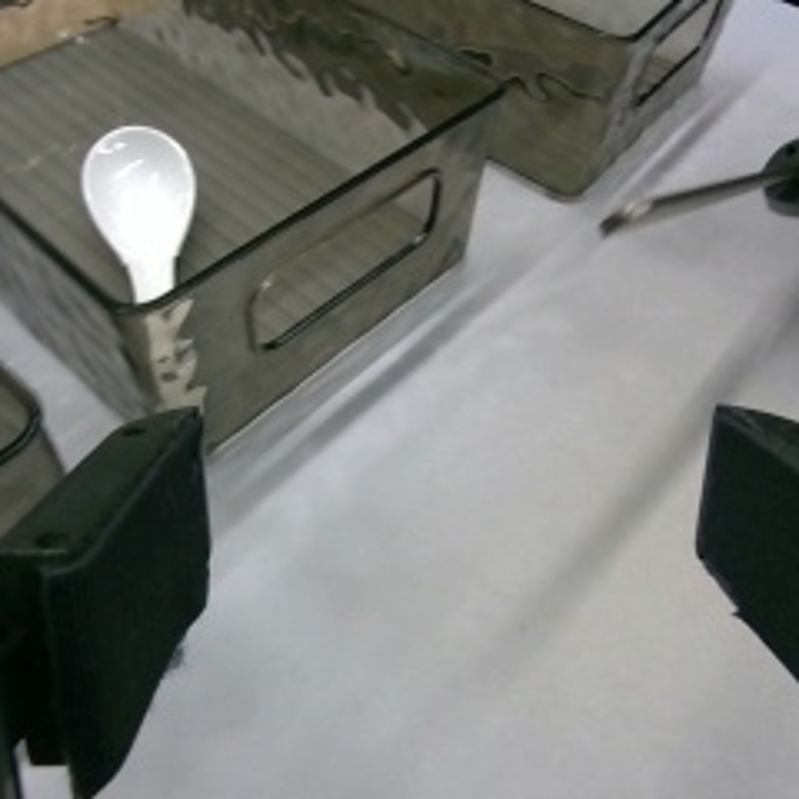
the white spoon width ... 4.1 centimetres
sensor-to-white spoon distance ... 28.6 centimetres
